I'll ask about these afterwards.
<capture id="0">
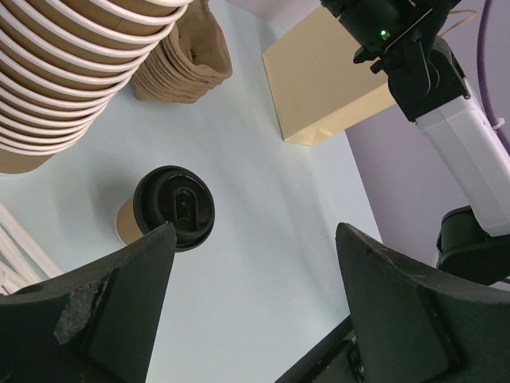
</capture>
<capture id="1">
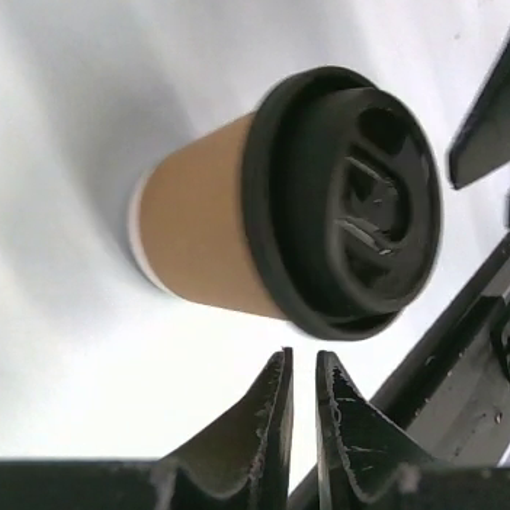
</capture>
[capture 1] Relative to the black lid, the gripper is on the left.
